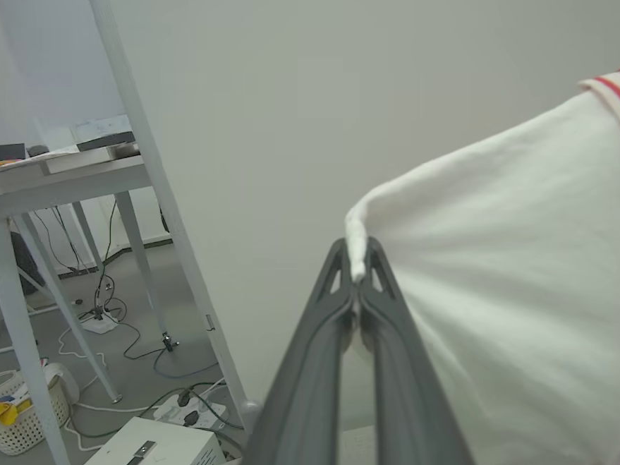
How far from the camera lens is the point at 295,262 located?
585 millimetres

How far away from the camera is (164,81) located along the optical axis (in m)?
0.513

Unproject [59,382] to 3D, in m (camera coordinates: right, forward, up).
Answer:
(-0.732, 1.054, -0.441)

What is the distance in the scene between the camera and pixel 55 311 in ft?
6.163

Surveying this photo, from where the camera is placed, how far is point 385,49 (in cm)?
47.5

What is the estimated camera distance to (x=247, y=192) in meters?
0.556

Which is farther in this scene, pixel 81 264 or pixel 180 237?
pixel 81 264

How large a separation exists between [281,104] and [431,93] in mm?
221

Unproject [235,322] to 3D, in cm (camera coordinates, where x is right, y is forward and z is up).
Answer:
(-13.0, 62.7, -15.9)

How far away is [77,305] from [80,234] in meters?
0.546

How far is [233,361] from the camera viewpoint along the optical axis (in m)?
0.652

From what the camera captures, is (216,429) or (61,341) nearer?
(216,429)

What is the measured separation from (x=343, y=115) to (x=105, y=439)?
1050 millimetres

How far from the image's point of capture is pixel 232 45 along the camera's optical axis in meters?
0.489

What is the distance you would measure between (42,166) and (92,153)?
0.101m

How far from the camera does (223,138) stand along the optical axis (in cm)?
53.4

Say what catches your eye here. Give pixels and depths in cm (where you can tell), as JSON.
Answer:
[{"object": "basket", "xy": [17, 413], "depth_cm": 92.7}, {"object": "pale wall", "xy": [384, 87], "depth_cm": 49.2}, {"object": "garment", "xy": [527, 322]}]

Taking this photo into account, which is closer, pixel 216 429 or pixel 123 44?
pixel 123 44
